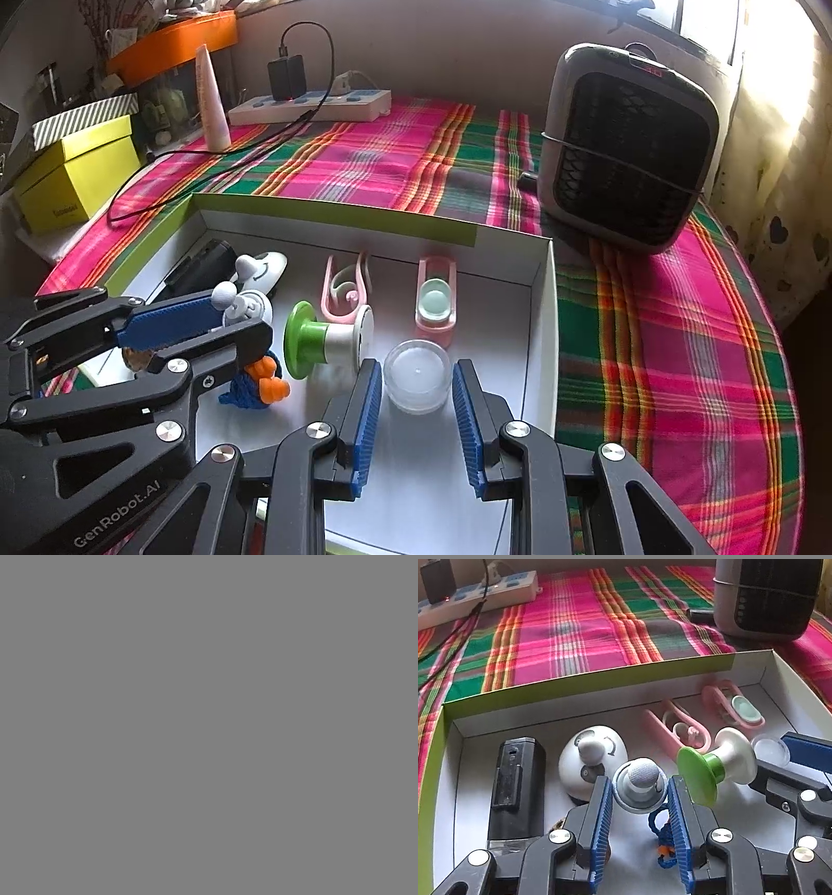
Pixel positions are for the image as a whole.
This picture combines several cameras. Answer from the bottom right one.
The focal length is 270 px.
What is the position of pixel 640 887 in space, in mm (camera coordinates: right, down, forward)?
(7, 76, 113)

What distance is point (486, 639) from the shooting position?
0.260m

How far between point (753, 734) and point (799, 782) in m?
0.058

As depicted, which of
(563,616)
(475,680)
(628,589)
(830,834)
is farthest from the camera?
(628,589)

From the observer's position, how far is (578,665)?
22.2 cm

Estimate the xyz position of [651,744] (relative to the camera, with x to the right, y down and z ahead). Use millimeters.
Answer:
(17, 11, 169)

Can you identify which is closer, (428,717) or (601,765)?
(601,765)

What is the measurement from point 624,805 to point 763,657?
0.508 feet

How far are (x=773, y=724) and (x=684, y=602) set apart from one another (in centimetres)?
21.3

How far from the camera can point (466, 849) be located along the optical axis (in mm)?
120

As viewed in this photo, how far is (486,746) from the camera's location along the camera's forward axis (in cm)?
16.7

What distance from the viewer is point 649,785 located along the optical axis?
0.106m

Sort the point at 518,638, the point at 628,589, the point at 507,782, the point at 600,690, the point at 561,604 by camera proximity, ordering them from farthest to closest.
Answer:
the point at 628,589 > the point at 561,604 > the point at 518,638 > the point at 600,690 > the point at 507,782

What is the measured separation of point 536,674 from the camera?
0.216m

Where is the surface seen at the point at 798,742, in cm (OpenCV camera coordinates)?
(10.1, 1.0, 13.5)

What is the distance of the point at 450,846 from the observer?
4.54 inches

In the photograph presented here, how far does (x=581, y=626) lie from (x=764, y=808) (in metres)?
0.239

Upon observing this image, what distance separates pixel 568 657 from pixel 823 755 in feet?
0.684

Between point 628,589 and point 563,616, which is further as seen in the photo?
point 628,589

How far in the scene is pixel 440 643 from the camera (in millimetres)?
269

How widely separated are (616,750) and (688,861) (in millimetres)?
77

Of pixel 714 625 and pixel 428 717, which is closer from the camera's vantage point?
pixel 428 717

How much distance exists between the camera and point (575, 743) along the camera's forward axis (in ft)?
0.482
